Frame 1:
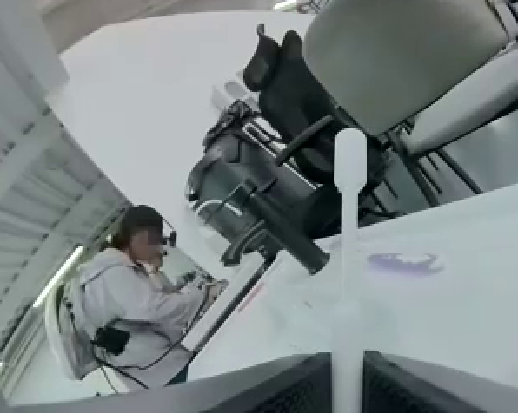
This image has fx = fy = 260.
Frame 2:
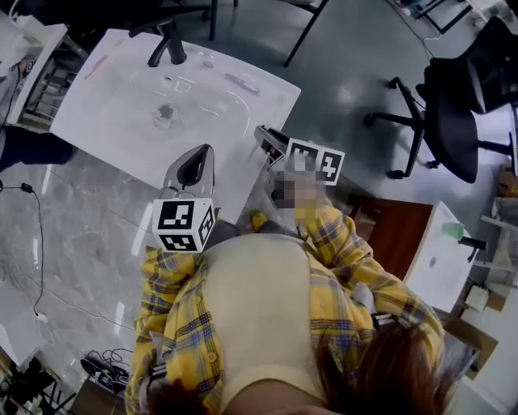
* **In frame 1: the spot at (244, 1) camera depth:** 230 inches
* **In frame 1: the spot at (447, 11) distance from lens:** 12 inches
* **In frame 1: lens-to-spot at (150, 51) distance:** 111 inches
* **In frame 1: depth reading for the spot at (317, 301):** 13 inches
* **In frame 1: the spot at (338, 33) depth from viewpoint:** 17 inches
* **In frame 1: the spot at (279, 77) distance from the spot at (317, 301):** 41 inches
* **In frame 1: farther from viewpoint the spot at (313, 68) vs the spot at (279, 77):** The spot at (279, 77)
